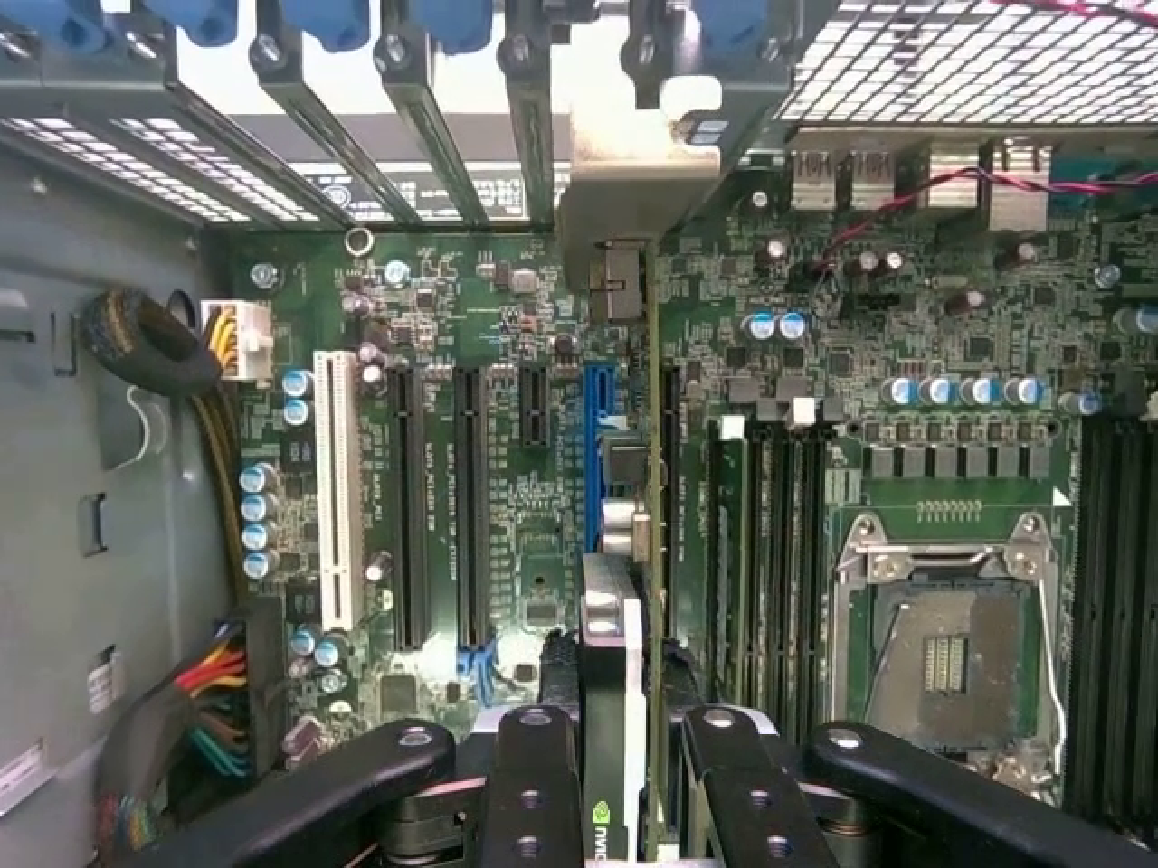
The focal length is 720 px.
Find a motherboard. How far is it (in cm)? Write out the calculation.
Pixel: (874, 407)
Edge pixels: (243, 447), (1078, 499)
Size in pixels = √((1078 − 243)² + (499 − 447)²) = 837 px
Physical size ≈ 27.4 cm
Distance from the camera = focal length × physical size ÷ size in pixels = 720 × 27.4 ÷ 837 = 23.6 cm
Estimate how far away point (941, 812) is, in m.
0.086
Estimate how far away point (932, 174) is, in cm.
19.8
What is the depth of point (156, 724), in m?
0.174
